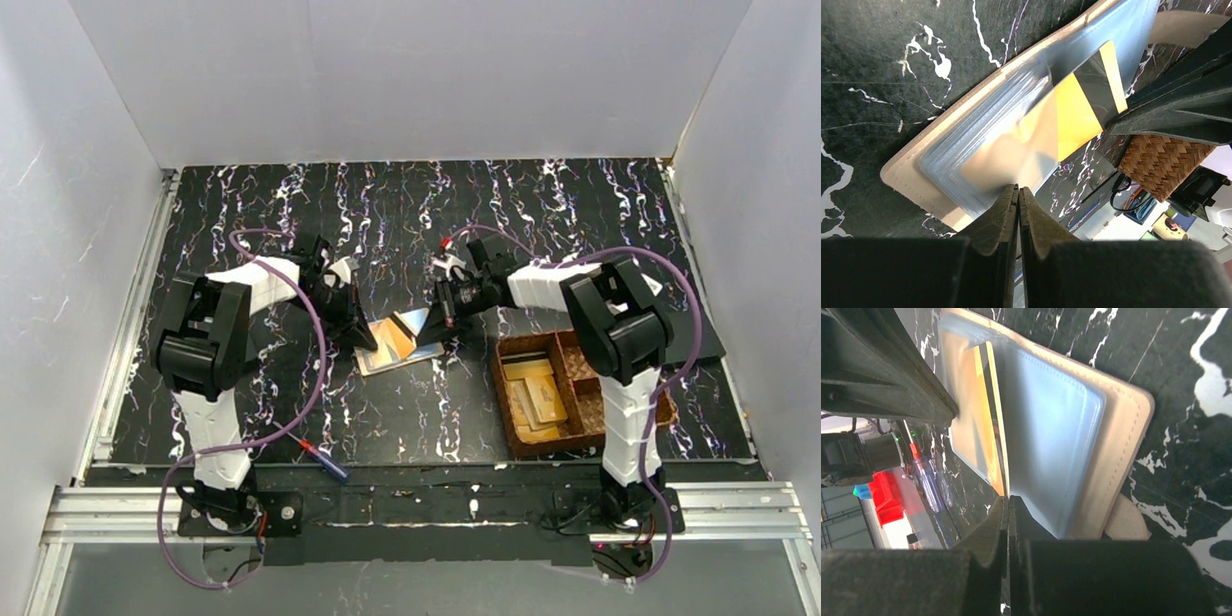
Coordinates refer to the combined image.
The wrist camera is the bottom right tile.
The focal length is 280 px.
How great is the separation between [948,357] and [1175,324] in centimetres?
14.2

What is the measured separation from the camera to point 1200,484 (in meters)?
0.083

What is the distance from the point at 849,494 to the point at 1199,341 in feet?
9.074

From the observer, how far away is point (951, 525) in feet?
1.300

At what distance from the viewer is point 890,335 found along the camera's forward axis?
6.08 inches

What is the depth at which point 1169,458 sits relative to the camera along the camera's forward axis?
0.089 metres

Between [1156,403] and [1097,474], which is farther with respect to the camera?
[1097,474]

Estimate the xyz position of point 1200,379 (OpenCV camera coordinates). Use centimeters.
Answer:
(4.6, -2.2, 7.5)

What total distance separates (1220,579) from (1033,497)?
8.5 cm

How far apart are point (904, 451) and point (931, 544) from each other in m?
0.254

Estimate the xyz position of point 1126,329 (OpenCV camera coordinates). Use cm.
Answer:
(3.1, -4.1, 8.8)

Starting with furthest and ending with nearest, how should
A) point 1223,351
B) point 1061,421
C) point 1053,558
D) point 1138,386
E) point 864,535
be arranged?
point 864,535 → point 1061,421 → point 1138,386 → point 1223,351 → point 1053,558

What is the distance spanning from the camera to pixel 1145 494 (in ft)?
0.329

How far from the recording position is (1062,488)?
0.125 meters

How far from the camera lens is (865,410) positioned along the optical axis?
17.7 cm

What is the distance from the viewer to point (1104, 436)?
0.102 metres

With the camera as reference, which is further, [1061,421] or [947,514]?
[947,514]

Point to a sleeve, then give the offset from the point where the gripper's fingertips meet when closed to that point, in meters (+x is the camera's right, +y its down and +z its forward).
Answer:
(978,417), offset (-0.013, -0.045, 0.012)
